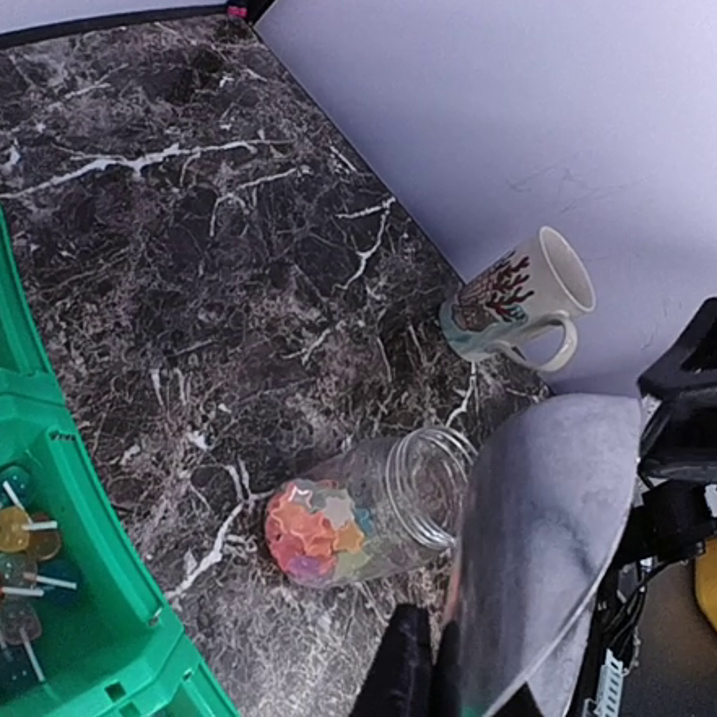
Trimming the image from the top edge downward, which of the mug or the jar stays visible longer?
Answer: The jar
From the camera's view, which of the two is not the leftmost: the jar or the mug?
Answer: The mug
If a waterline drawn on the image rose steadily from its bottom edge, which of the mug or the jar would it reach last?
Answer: The mug
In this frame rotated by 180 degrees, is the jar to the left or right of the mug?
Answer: Right
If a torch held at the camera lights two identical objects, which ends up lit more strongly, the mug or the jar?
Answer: The jar
